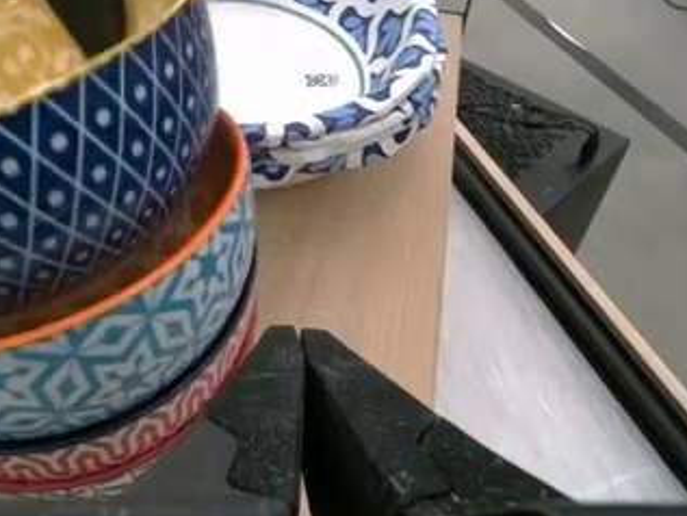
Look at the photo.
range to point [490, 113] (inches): 44.9
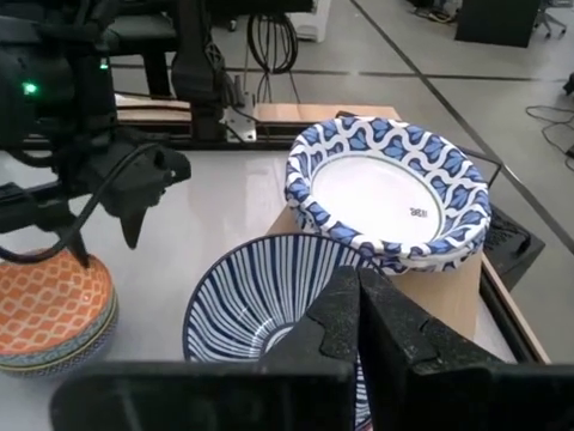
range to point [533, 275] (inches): 70.4
